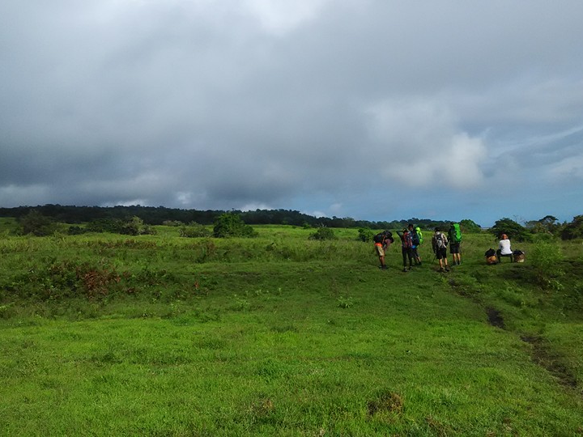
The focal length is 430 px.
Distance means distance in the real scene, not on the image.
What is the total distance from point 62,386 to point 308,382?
4978mm

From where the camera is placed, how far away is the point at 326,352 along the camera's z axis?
1151 centimetres

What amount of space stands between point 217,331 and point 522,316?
11.5 m

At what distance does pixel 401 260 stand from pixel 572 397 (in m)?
18.0

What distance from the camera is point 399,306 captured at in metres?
17.6

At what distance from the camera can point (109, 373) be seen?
9.76 m

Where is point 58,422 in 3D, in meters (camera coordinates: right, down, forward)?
(-3.68, 3.25, 7.14)

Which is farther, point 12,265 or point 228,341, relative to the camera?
point 12,265

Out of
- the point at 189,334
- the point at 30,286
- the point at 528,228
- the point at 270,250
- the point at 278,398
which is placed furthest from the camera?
the point at 528,228

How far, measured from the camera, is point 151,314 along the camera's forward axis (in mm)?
17988

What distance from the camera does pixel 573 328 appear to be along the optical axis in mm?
13950

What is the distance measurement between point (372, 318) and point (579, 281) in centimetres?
1091

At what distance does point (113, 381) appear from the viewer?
9194mm

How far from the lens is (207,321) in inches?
643

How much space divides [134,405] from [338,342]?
20.9 ft

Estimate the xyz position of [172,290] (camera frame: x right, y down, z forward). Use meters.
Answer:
(-5.70, 3.48, 21.38)

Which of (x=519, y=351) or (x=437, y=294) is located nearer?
(x=519, y=351)

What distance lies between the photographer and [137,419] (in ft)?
23.3

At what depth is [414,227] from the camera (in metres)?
23.4

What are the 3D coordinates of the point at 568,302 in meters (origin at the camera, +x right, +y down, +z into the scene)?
(11.73, 3.57, 17.50)

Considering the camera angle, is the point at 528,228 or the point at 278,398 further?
the point at 528,228

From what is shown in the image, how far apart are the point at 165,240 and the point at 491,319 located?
26.1m

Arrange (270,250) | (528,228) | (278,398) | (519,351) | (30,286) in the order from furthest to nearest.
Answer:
(528,228) > (270,250) > (30,286) > (519,351) > (278,398)
